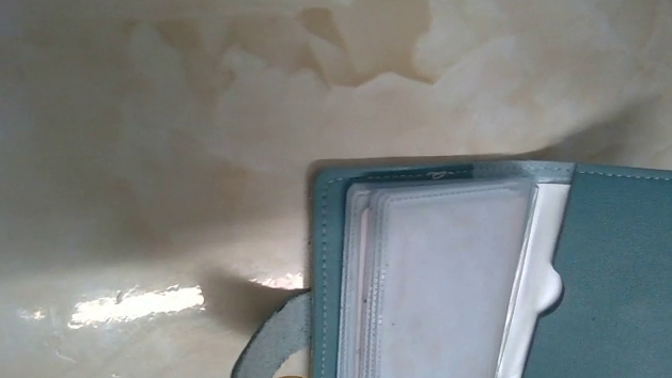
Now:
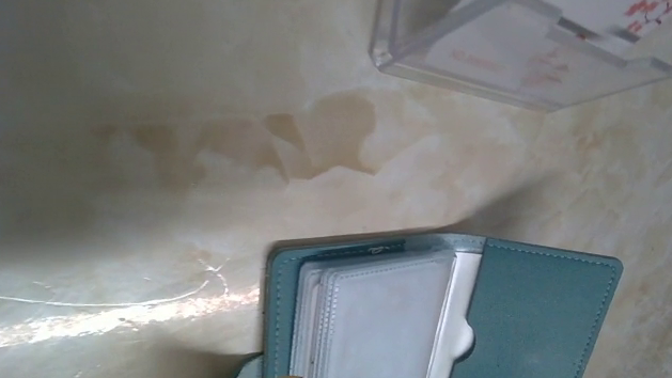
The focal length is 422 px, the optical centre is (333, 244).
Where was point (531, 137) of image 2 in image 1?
[638, 40]
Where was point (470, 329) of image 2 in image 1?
[557, 276]
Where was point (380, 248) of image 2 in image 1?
[443, 173]
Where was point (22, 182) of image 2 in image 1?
[47, 81]
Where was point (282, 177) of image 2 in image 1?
[323, 84]
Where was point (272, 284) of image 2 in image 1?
[317, 208]
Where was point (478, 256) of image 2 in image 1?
[565, 187]
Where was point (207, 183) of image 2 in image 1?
[238, 88]
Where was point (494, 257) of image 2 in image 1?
[585, 187]
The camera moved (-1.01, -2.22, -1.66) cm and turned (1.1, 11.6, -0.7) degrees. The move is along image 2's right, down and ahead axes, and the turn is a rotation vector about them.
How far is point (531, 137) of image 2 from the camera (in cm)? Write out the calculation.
Same point in image 1: (638, 40)
Lens distortion: small
Without the rotation = (638, 40) rotated by (-1.1, -11.6, 0.7) degrees = (523, 75)
Disparity in y = 75 - 137 = -62 px
Pixels from centre = 75 - 244 = -169 px
Depth = (focal length * move down - pixels from centre * move ahead) / disparity = (422 * (-2.22) - (-169) * (-1.66)) / (-62) = (-936.84 - 280.54) / (-62) = -1217.38 / (-62) = 19.6 cm
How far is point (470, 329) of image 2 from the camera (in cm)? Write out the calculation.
Same point in image 1: (557, 276)
Lens distortion: small
Without the rotation = (557, 276) rotated by (-1.1, -11.6, 0.7) degrees = (457, 283)
Disparity in y = 283 - 329 = -46 px
Pixels from centre = 283 - 244 = 39 px
Depth = (focal length * move down - pixels from centre * move ahead) / disparity = (422 * (-2.22) - 39 * (-1.66)) / (-46) = (-936.84 - (-64.74)) / (-46) = -872.1 / (-46) = 19.0 cm
